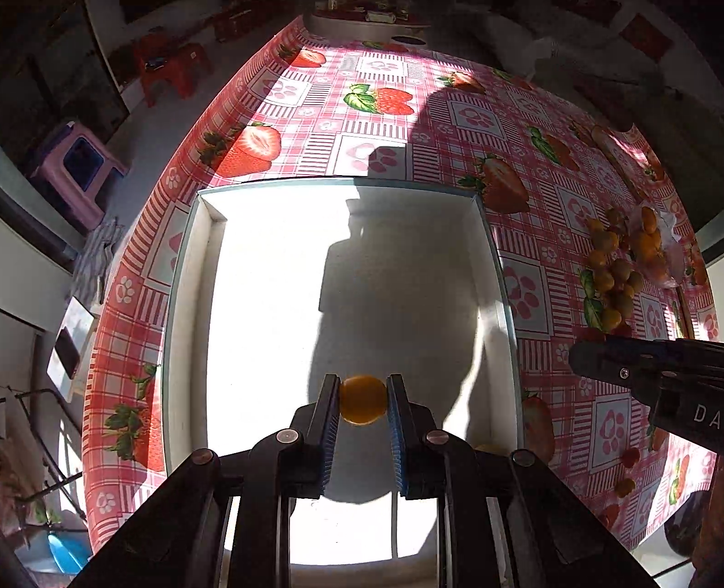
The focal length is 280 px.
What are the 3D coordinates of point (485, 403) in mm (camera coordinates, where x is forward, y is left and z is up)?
(168, -84, -74)

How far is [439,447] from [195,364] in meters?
0.161

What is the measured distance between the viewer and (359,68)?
32.4 centimetres

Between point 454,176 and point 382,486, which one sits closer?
point 382,486

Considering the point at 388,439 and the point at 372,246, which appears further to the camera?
the point at 372,246

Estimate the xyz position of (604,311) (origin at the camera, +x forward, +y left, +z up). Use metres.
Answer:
(0.208, -0.246, -0.013)

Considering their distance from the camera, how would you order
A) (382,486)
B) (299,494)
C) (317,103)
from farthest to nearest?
(317,103), (382,486), (299,494)

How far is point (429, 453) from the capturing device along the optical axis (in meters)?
0.070

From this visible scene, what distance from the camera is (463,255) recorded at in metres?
0.208

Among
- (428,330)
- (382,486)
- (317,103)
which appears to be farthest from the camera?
(317,103)

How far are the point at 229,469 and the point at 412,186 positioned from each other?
196 mm

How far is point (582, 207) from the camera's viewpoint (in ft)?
0.848

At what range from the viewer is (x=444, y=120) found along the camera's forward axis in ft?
0.934

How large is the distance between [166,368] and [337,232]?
0.149 meters

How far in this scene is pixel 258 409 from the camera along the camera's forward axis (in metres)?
0.157

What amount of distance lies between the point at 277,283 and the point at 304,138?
0.535ft

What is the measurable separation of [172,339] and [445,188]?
0.210 meters

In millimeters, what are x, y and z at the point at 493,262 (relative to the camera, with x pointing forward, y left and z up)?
(180, -91, 23)

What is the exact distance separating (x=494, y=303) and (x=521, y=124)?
0.323m

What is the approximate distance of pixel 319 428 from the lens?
8.1cm

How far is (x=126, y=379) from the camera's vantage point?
135 millimetres

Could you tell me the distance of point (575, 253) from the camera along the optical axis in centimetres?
22.9

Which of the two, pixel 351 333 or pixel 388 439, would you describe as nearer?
pixel 388 439
